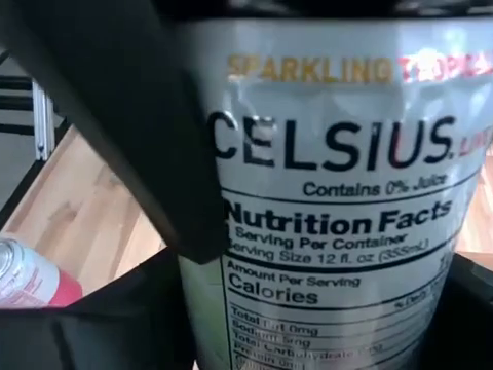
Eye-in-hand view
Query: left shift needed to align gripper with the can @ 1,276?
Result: Yes.
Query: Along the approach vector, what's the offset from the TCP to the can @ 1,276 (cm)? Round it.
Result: Roughly 14 centimeters.
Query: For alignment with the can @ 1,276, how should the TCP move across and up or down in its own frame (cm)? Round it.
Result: 25 centimeters to the left, then 12 centimeters down.
